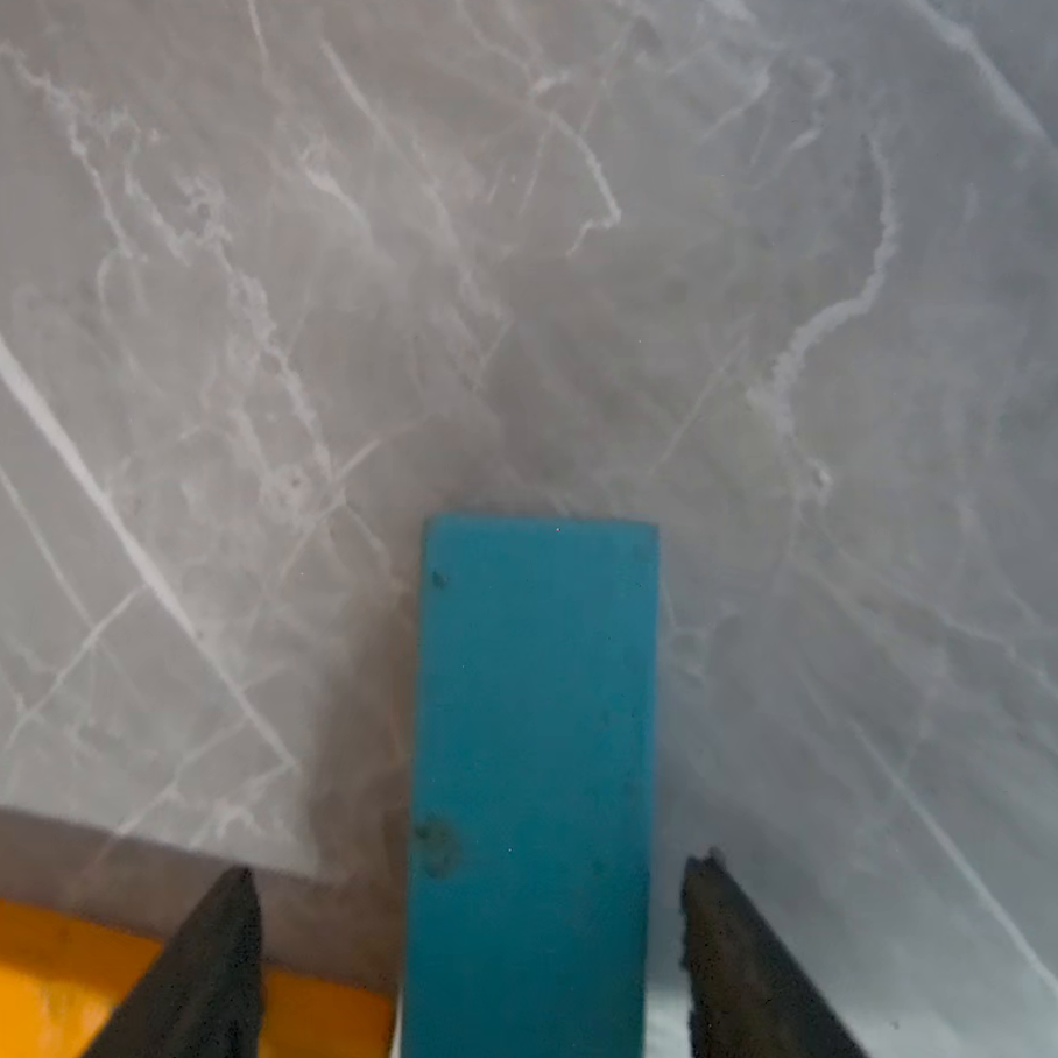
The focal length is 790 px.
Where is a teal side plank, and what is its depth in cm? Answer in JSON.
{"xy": [535, 719], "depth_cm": 9.4}
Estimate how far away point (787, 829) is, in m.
0.11
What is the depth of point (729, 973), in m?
0.08
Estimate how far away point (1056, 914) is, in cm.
10.8
